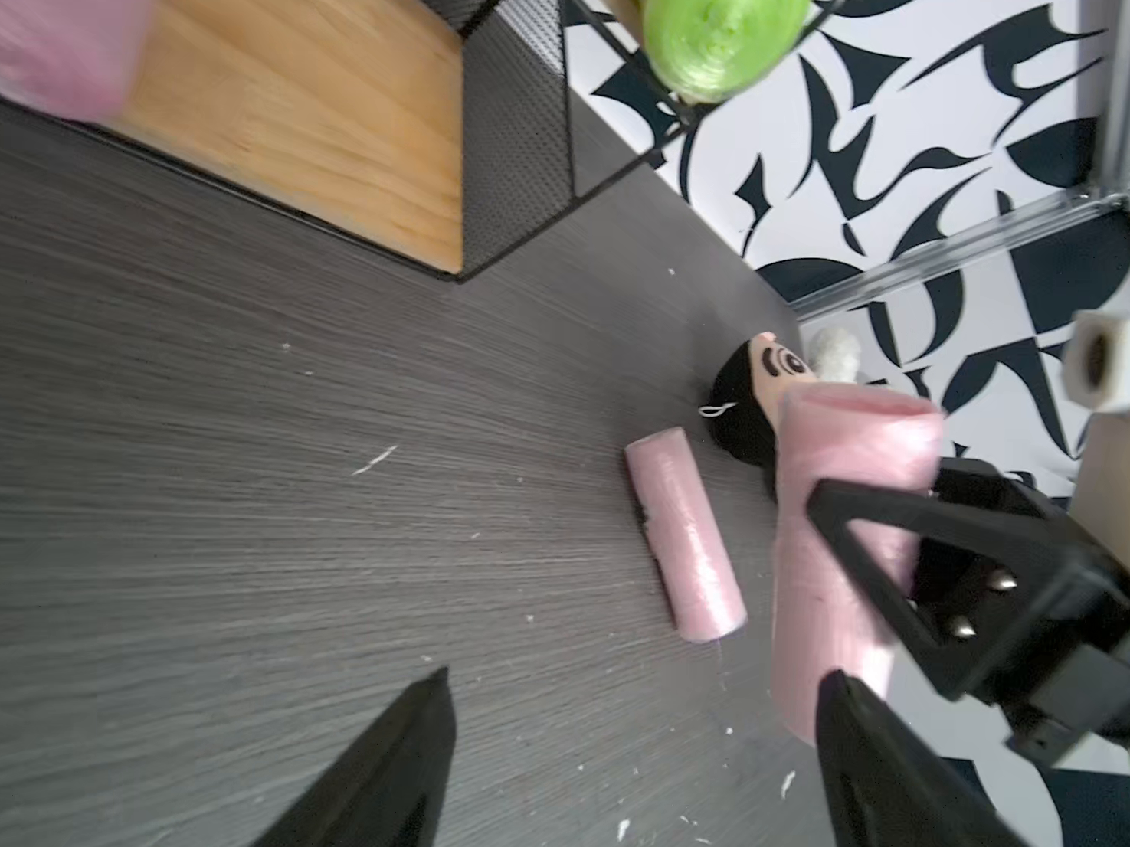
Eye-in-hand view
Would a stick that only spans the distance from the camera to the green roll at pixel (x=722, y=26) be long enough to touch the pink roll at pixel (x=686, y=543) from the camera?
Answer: no
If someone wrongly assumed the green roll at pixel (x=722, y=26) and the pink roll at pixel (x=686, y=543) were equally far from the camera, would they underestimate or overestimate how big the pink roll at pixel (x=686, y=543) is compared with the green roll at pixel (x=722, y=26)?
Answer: underestimate
